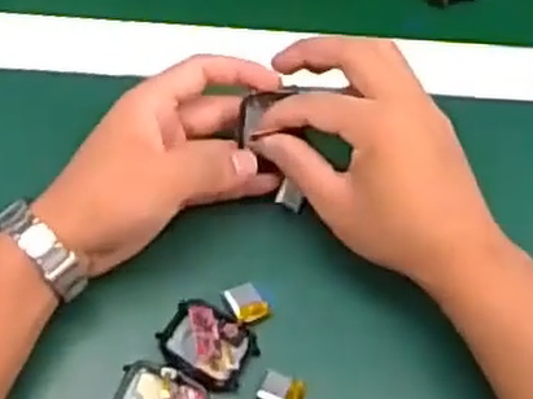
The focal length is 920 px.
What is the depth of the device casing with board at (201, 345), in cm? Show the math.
Opposite edges: (157, 333), (237, 386)
True span ≈ 5.0 cm
Apparent span = √((237 − 157)² + (386 − 333)²) = 96 px
Distance from the camera = focal length × true span / apparent span = 920 × 5.0 / 96 = 47.9 cm
